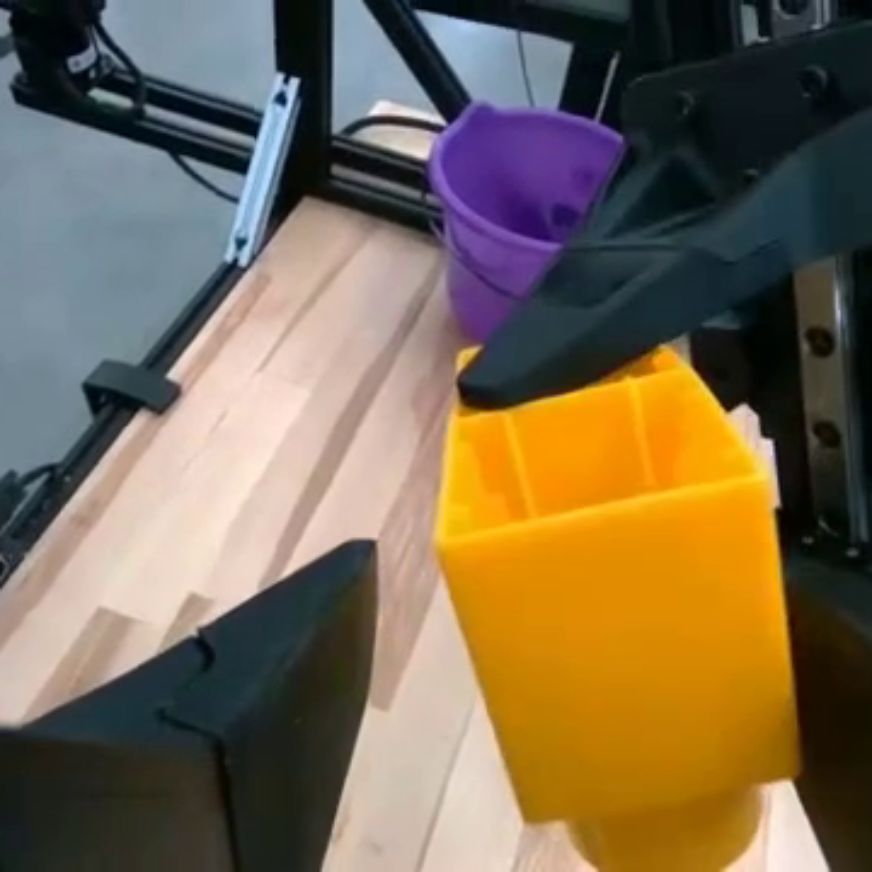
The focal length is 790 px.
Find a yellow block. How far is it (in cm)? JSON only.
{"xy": [601, 536], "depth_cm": 7.4}
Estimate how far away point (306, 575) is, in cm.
9.3
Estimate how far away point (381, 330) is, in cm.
61.7
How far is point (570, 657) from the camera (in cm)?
7.9
